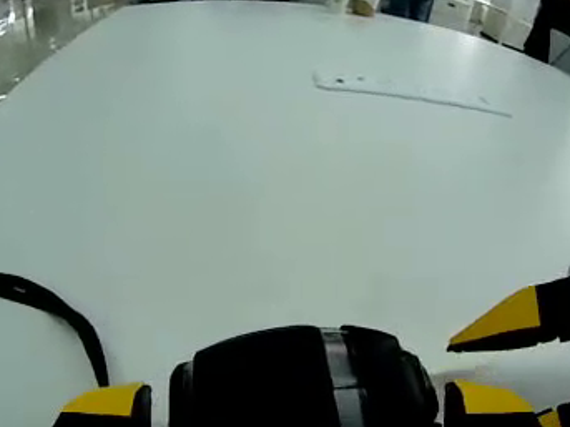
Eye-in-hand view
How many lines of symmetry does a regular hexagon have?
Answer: Six
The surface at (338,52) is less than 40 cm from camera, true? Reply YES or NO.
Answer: NO
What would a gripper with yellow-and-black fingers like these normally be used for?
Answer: Grasping and picking up objects
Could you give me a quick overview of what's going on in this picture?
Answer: The camera looks out over a mostly bare white table, with yellow-and-black gripper fingers and a black object with a grey stripe at the bottom edge. A curved black strap-like piece is on the left, and a thin white strip lies towards the far side. A few partly visible things are in the background beyond the table.
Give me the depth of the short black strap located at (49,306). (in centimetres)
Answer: 17.3
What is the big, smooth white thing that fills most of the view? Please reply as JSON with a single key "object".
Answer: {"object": "table"}
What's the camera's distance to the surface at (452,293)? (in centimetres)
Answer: 21.3
